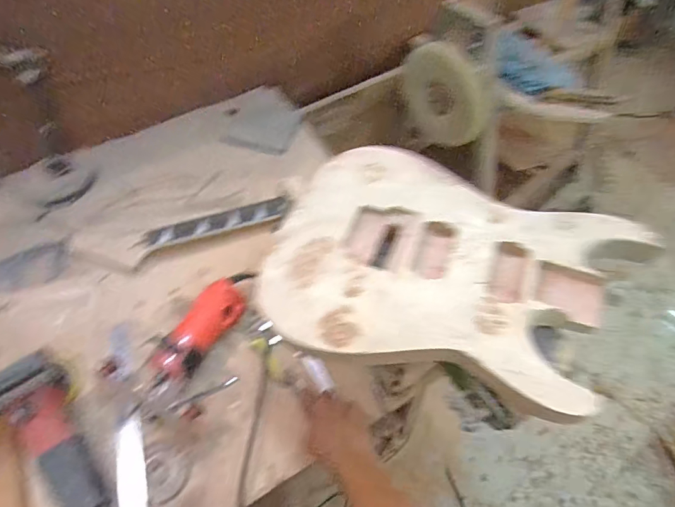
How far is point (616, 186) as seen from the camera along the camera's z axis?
176.2cm

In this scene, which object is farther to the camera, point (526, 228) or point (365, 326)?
point (526, 228)

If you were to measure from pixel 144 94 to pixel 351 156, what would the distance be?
2.321ft

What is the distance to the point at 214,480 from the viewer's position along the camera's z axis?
653 millimetres

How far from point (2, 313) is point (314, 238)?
0.65 m

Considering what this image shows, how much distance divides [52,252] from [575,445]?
1446 millimetres

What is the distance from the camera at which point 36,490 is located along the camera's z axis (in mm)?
643

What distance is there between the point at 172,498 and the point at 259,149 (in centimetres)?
71.6

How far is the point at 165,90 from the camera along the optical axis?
107.3 cm

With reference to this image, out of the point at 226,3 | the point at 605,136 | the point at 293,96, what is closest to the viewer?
the point at 226,3

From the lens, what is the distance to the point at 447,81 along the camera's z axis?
1112mm

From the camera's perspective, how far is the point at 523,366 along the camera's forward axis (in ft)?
1.40

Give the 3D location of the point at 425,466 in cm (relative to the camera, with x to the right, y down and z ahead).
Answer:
(26.3, 63.2, 126.5)

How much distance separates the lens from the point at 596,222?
19.81 inches

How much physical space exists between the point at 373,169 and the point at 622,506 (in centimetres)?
129.8

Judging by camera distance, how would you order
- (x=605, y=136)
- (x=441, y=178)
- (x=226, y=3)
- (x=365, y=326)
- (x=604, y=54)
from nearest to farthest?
(x=365, y=326), (x=441, y=178), (x=226, y=3), (x=604, y=54), (x=605, y=136)

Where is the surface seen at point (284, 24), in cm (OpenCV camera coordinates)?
(-13.3, -58.8, 113.1)

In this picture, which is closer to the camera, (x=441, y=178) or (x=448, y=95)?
(x=441, y=178)

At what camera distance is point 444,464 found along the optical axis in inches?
48.41

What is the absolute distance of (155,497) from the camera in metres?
0.64

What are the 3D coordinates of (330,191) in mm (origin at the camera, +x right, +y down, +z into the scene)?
(-7, -78, 544)

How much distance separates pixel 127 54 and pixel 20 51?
186 millimetres

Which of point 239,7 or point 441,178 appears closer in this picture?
point 441,178
